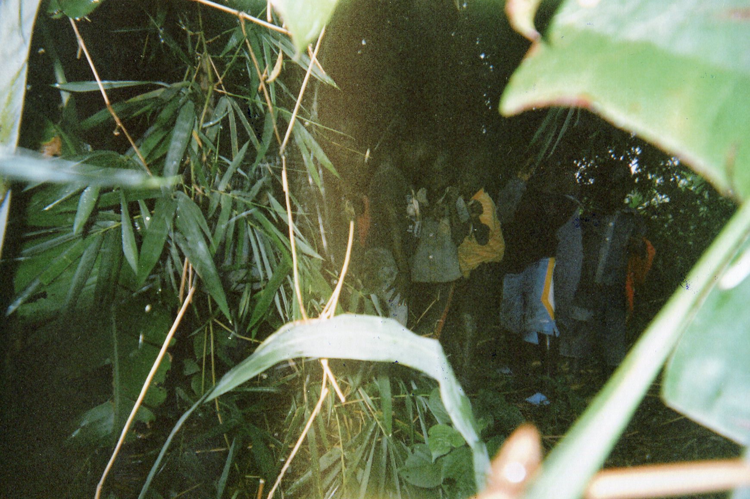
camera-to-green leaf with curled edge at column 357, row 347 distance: 60 cm
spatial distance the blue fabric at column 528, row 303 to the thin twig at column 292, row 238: 195 cm
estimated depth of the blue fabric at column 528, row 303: 242 cm
